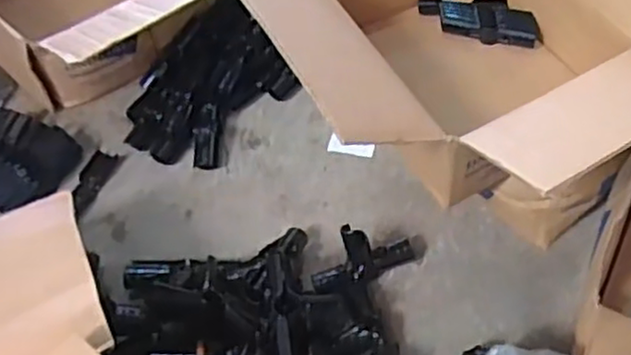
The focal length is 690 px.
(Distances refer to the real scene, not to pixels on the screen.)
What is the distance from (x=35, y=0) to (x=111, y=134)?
305 mm

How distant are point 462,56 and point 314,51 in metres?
0.33

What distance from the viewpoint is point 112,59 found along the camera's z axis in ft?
3.58

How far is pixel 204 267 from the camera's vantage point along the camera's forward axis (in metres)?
0.89

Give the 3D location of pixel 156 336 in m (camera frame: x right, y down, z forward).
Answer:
(-0.171, 0.180, 0.851)

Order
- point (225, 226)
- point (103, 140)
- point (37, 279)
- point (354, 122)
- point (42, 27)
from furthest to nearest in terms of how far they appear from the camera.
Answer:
point (42, 27), point (103, 140), point (225, 226), point (37, 279), point (354, 122)

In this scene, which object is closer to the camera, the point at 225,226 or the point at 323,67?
the point at 323,67

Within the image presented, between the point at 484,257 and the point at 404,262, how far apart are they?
0.10 metres

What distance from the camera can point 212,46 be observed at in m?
1.10

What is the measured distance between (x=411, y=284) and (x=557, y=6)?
40.4cm

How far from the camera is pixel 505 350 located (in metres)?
0.70

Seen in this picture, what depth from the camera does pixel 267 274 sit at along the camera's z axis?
2.739 feet

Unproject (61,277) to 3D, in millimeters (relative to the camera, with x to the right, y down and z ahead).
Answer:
(-250, 102, 786)

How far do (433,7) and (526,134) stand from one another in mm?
332

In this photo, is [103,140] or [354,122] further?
[103,140]

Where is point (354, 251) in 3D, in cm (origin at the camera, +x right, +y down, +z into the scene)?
(5.2, 9.2, 87.0)

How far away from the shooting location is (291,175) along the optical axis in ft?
3.34

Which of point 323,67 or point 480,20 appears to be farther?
point 480,20

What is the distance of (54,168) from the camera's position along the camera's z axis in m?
1.04

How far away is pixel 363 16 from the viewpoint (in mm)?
955

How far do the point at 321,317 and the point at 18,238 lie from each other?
1.110 ft

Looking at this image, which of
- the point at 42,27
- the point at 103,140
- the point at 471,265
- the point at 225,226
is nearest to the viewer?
the point at 471,265

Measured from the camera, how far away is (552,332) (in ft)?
2.65
